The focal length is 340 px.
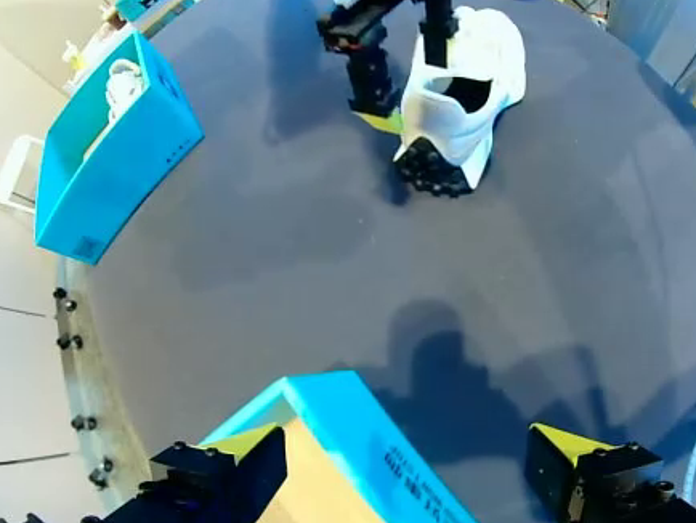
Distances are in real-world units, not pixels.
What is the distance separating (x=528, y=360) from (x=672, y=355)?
0.18m

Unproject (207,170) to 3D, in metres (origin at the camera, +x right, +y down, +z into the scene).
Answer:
(-0.205, -0.133, 0.451)

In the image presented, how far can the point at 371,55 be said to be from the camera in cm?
16.5

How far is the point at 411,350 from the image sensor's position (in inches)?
12.23

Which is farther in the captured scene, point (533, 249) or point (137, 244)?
point (137, 244)

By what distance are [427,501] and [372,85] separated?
11.40 inches

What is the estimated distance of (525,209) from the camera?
1.038ft

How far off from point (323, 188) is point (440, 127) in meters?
0.16

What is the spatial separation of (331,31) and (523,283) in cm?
27.5

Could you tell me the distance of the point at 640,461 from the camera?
0.165 feet

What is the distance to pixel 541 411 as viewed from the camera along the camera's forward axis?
26.0cm

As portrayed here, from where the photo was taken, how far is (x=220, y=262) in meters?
0.40

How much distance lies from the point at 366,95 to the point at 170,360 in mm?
384

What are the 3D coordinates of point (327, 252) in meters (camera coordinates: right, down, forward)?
(-0.021, -0.010, 0.361)

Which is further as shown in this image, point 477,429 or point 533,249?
point 533,249

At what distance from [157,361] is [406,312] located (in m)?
0.34

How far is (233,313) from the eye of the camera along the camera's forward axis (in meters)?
0.38

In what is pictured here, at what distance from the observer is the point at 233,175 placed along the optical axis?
0.43 m

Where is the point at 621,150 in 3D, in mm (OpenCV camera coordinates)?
(324, -152, 301)

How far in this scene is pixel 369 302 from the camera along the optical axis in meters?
0.34

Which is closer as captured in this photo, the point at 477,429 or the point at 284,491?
the point at 477,429

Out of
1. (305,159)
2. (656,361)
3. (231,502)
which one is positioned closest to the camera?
(231,502)

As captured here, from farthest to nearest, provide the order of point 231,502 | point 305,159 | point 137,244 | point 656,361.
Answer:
1. point 137,244
2. point 305,159
3. point 656,361
4. point 231,502
